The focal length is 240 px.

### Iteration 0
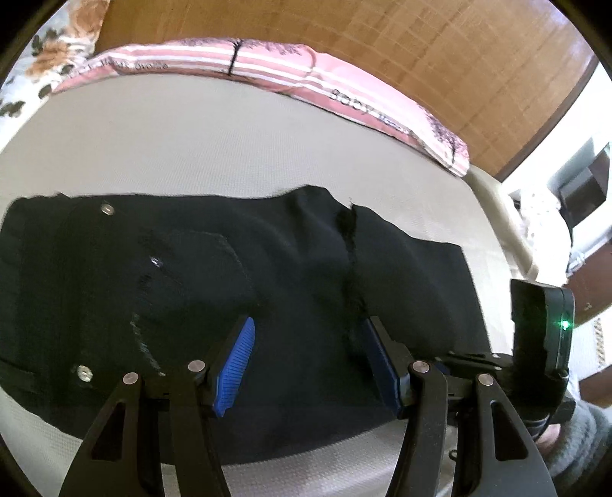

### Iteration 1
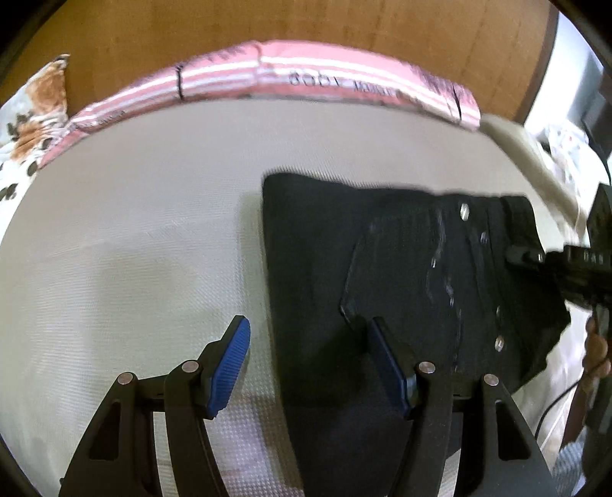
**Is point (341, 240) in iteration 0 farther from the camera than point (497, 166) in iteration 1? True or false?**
False

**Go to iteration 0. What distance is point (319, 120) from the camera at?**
36.9 centimetres

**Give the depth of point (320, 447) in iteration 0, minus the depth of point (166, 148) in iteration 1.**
-10.8 centimetres

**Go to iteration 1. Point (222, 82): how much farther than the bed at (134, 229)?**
11.3 centimetres

